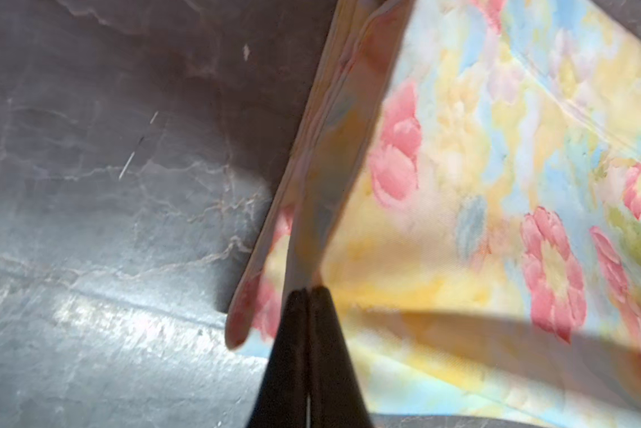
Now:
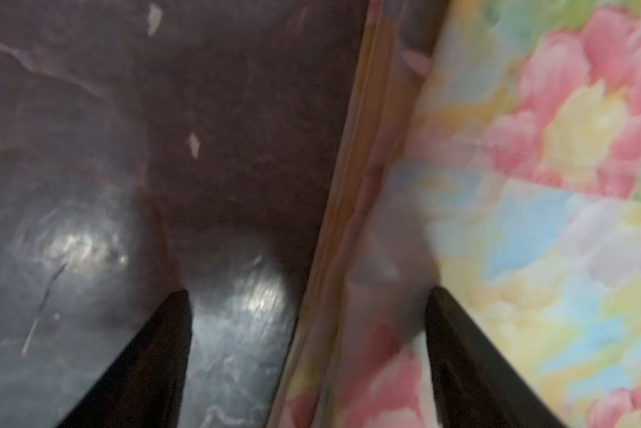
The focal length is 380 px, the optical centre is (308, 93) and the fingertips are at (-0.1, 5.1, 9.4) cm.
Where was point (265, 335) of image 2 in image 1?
[269, 188]
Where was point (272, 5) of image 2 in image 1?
out of view
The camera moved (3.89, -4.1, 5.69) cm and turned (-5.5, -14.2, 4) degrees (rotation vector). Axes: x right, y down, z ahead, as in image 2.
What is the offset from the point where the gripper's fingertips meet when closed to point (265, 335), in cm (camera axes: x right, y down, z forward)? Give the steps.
In image 1: (269, 188)
Lens distortion: small
With the camera's turn undone = (269, 188) rotated by (5.5, 14.2, -4) degrees = (369, 150)
Shift in y = 150 - 335 = -185 px
Pixels from centre = 150 - 93 = 57 px
Depth = (focal length * move down - pixels from centre * move ahead) / shift = (380 * (-4.1) - 57 * 5.69) / (-185) = (-1558 - 324.33) / (-185) = -1882.33 / (-185) = 10.2 cm
Right of the camera: about -1.2 cm
Down from the camera: about 6.1 cm
From the fingertips = (right, down, depth) - fingertips = (-1.2, 6.1, 10.2) - (-0.1, 5.1, 9.4) = (-1.1, 1.0, 0.8) cm
Between the fingers? maybe
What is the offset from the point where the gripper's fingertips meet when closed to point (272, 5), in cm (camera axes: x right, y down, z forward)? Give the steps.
In image 1: out of view, so can't triangulate
Depth: about 9.2 cm
Right of the camera = (x - centre x) * depth / focal length = (272 - 308) * 9.2 / 380 = -0.9 cm
Down from the camera = (y - centre y) * depth / focal length = (5 - 93) * 9.2 / 380 = -2.1 cm
From the fingertips = (right, down, depth) - fingertips = (-0.9, -2.1, 9.2) - (-0.1, 5.1, 9.4) = (-0.8, -7.2, -0.2) cm
Between the fingers? no
